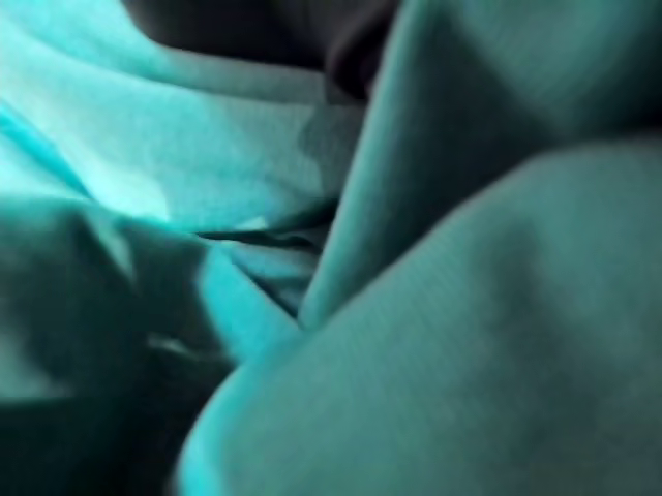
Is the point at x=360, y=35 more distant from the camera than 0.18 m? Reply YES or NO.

NO

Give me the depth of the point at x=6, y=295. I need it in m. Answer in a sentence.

The range from the camera to the point at x=6, y=295 is 0.072 m.

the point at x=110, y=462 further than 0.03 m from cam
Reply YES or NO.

YES

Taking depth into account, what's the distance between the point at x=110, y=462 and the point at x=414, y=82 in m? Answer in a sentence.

The direct distance between the point at x=110, y=462 and the point at x=414, y=82 works out to 0.099 m.

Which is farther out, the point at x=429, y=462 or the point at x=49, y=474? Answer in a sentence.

Depth comparison of the point at x=429, y=462 and the point at x=49, y=474: the farther is the point at x=49, y=474.

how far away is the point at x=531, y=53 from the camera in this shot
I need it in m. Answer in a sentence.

From the viewpoint of this photo, the point at x=531, y=53 is 0.041 m away.

